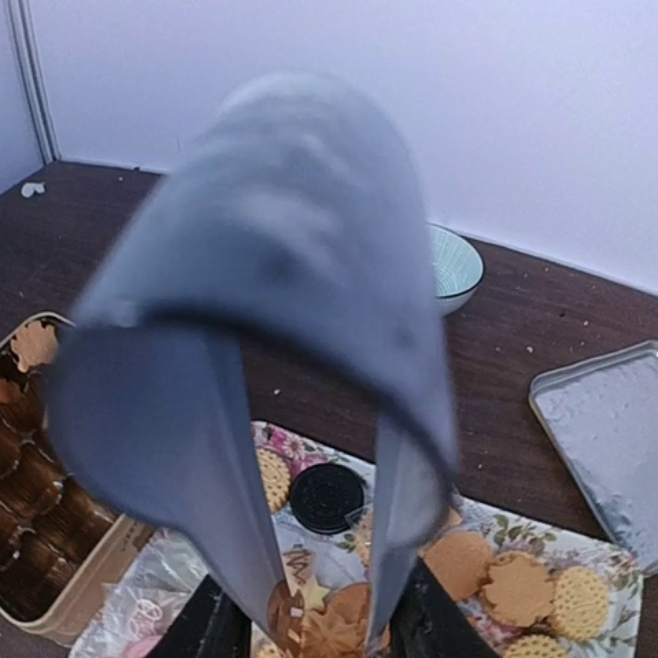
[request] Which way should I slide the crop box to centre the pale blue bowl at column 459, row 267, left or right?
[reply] right
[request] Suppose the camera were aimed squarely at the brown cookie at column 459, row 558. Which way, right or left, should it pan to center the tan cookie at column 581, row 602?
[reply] right
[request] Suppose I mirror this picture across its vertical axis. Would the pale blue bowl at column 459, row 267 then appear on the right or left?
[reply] left
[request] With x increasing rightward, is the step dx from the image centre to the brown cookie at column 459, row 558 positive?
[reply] yes
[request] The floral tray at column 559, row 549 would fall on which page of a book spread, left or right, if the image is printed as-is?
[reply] right
